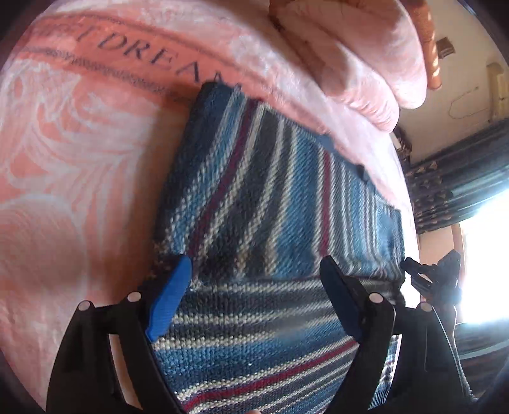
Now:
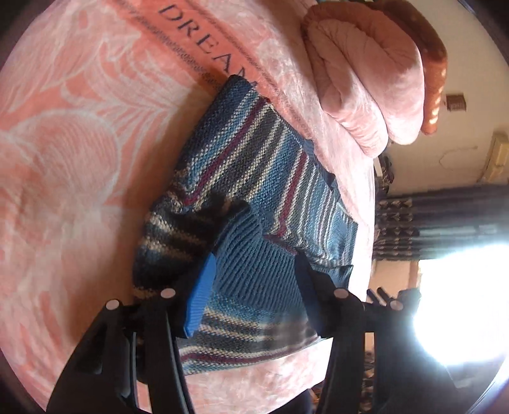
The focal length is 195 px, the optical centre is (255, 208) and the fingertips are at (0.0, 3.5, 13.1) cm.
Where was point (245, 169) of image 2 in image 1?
[255, 204]
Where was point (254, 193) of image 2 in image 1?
[278, 232]
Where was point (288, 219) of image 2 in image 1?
[330, 246]
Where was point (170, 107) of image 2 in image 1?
[133, 150]
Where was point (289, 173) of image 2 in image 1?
[316, 185]
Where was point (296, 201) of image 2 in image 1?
[334, 217]
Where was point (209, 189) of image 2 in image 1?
[205, 255]
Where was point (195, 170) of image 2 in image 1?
[179, 236]
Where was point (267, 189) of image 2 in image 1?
[294, 218]
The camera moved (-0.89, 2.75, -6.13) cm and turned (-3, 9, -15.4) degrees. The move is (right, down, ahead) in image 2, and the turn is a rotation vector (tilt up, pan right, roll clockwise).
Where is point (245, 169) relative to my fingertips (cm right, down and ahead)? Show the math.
Same point in image 1: (255, 204)
Lens distortion: small
Without the rotation = (255, 204) rotated by (3, -9, 15.4) degrees = (227, 190)
Disparity in y = 190 - 169 = 21 px
Pixels from centre = 190 - 208 = -18 px
Depth = (focal length × move down - pixels from centre × move ahead) / disparity = (195 × 2.75 - (-18) × (-6.13)) / 21 = (536.25 - 110.34) / 21 = 425.91 / 21 = 20.3 cm
Right of the camera = (x - centre x) × depth / focal length = (245 - 255) × 20.3 / 195 = -1.0 cm
Down from the camera = (y - centre y) × depth / focal length = (169 - 208) × 20.3 / 195 = -4.1 cm
From the fingertips = (right, down, depth) - fingertips = (-1.0, -4.1, 20.3) - (0.0, 3.5, 13.1) = (-1.0, -7.6, 7.2) cm
Would the fingertips close on that exact spot? no
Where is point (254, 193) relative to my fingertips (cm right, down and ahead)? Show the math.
Same point in image 1: (278, 232)
Lens distortion: small
Without the rotation = (278, 232) rotated by (3, -9, 15.4) degrees = (242, 223)
Disparity in y = 223 - 193 = 30 px
Pixels from centre = 223 - 208 = 15 px
Depth = (focal length × move down - pixels from centre × move ahead) / disparity = (195 × 2.75 - 15 × (-6.13)) / 30 = (536.25 - (-91.95)) / 30 = 628.2 / 30 = 20.9 cm
Right of the camera = (x - centre x) × depth / focal length = (254 - 255) × 20.9 / 195 = -0.1 cm
Down from the camera = (y - centre y) × depth / focal length = (193 - 208) × 20.9 / 195 = -1.6 cm
From the fingertips = (right, down, depth) - fingertips = (-0.1, -1.6, 20.9) - (0.0, 3.5, 13.1) = (-0.1, -5.1, 7.8) cm
Would the fingertips close on that exact spot? no
